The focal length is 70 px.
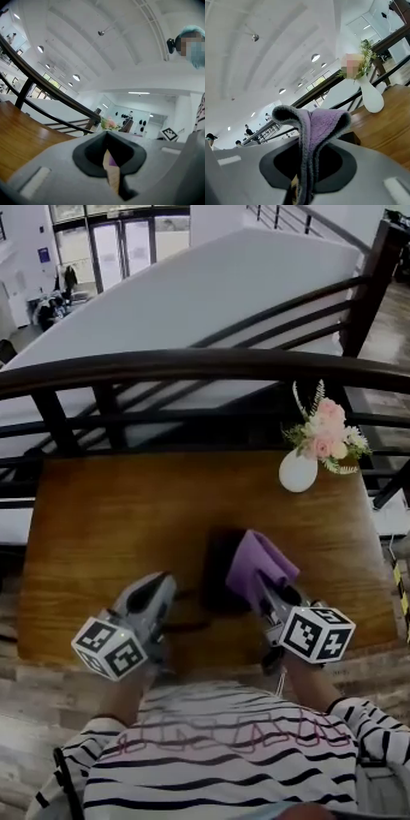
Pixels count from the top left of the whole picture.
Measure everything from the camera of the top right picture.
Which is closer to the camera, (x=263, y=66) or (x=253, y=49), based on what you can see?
(x=253, y=49)

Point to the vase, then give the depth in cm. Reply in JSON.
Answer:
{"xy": [372, 99], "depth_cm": 33.6}

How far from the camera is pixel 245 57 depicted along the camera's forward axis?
2.642 meters

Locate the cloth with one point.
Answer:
(319, 123)

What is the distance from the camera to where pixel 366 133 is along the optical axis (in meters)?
0.289

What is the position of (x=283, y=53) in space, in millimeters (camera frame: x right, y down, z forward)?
(-1332, -2736, 3646)

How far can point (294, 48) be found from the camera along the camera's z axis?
11.864 ft

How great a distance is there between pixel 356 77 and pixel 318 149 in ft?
1.191

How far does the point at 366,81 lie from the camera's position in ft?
1.072

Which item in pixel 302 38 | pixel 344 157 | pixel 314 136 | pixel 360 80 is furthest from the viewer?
pixel 302 38

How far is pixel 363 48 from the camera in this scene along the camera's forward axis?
0.725 ft

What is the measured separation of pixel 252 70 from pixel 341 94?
15.163 ft

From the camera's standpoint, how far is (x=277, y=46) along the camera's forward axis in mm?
3105

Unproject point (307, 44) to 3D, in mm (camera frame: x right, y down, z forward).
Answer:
(-10, -3340, 3698)

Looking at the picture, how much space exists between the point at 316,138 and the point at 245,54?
433.6 cm

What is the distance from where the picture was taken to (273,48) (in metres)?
3.081

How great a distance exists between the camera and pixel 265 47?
2821 mm

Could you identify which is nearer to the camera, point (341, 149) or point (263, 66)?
point (341, 149)

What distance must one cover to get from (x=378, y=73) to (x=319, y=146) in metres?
2.282
